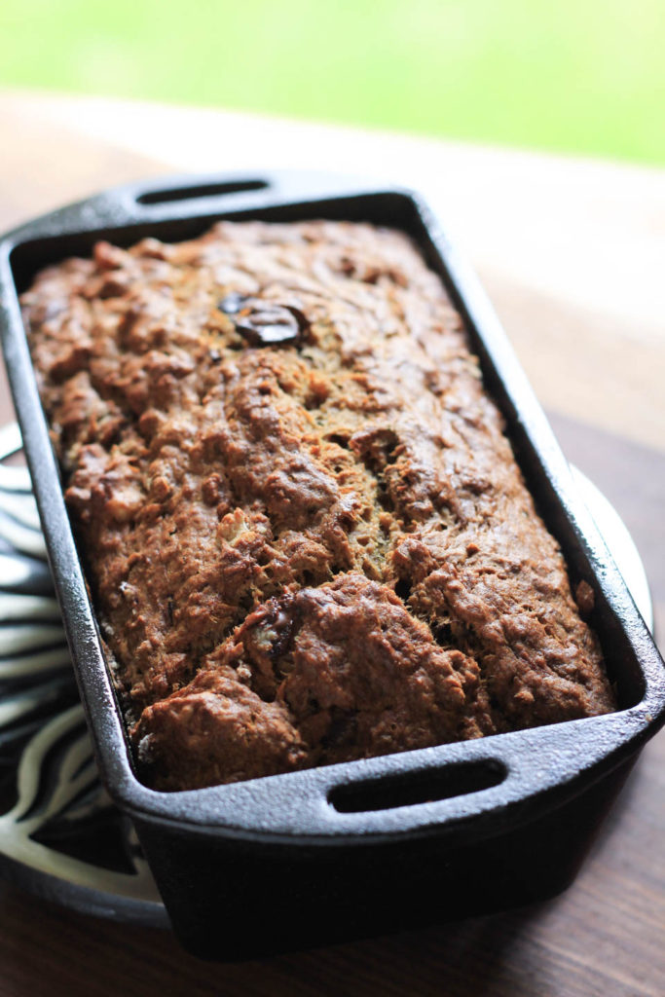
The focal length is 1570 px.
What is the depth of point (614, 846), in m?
0.458
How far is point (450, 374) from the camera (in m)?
0.470
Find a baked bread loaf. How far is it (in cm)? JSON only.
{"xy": [298, 504], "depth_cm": 42.4}
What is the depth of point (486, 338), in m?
0.475
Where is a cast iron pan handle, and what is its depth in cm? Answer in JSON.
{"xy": [416, 788], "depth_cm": 37.9}
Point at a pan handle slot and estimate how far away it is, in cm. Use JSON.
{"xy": [418, 787], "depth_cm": 37.9}
